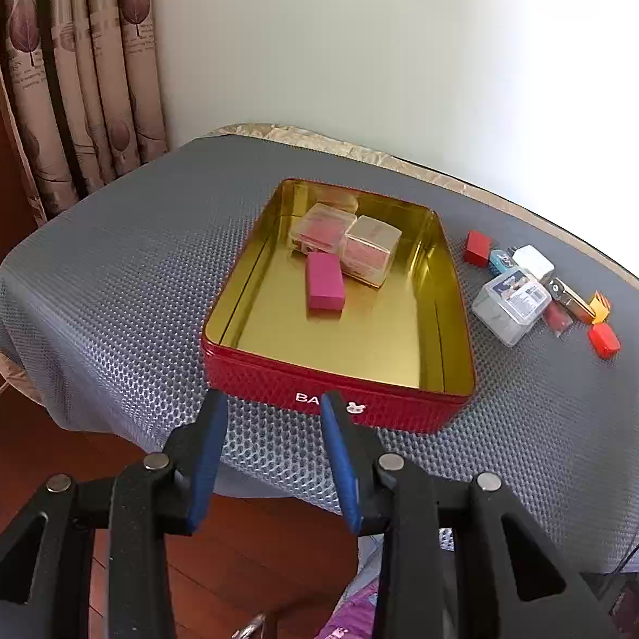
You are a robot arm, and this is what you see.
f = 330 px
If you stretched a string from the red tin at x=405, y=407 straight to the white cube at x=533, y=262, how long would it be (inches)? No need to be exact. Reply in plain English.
The red tin at x=405, y=407 and the white cube at x=533, y=262 sit about 11 inches from each other.

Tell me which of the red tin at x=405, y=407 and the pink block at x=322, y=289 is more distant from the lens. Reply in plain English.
In terms of distance to the camera, between the red tin at x=405, y=407 and the pink block at x=322, y=289 the larger belongs to the pink block.

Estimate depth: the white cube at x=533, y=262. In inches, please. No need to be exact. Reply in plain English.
The white cube at x=533, y=262 has a depth from the camera of 12 inches.

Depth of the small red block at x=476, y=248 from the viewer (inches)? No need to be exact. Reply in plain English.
The small red block at x=476, y=248 is at a depth of 13 inches.

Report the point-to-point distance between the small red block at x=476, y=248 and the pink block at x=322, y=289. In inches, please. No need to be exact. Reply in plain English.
The Euclidean distance from the small red block at x=476, y=248 to the pink block at x=322, y=289 measures 9 inches.

